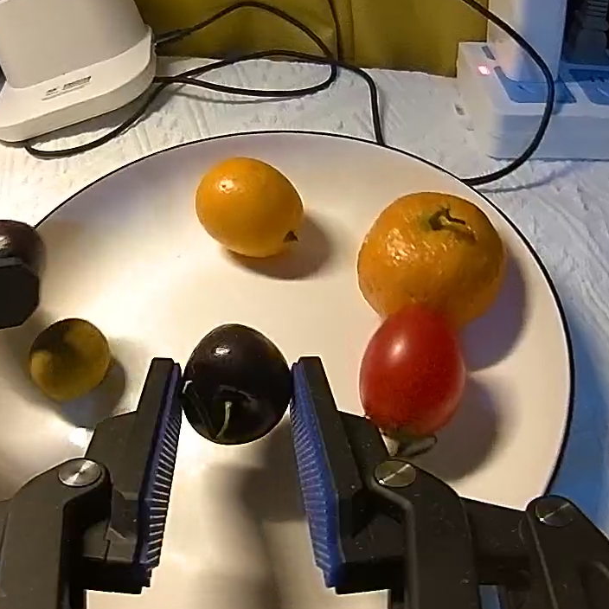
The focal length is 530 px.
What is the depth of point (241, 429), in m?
0.12
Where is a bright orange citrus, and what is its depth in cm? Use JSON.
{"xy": [248, 206], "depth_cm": 17.2}
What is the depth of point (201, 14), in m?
0.31
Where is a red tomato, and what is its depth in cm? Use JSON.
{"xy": [413, 373], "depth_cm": 11.8}
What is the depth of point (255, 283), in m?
0.18
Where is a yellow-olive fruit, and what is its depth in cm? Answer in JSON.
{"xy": [69, 360], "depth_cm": 14.8}
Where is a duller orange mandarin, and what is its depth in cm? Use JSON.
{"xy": [430, 256], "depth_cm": 13.6}
